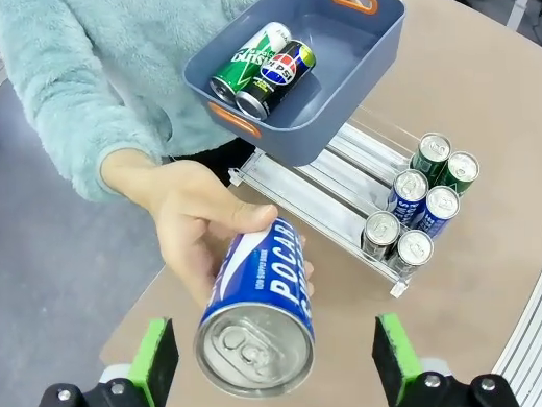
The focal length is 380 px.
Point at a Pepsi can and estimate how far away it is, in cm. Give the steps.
Pixel: (285, 70)
Endpoints: (261, 66), (289, 92)
Apparent span = sqrt((289 - 261)^2 + (92 - 66)^2) = 38 px
Actual span ≈ 5.0 cm
Depth = focal length * actual span / apparent span = 380 * 5.0 / 38 = 50.0 cm
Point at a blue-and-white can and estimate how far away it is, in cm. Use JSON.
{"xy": [254, 338], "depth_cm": 16.8}
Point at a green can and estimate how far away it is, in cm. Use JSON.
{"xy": [268, 42], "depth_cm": 49.0}
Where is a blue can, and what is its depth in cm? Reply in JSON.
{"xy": [407, 193], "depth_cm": 52.1}
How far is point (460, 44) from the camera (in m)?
0.78
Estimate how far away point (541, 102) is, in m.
0.69
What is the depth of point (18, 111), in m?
2.22
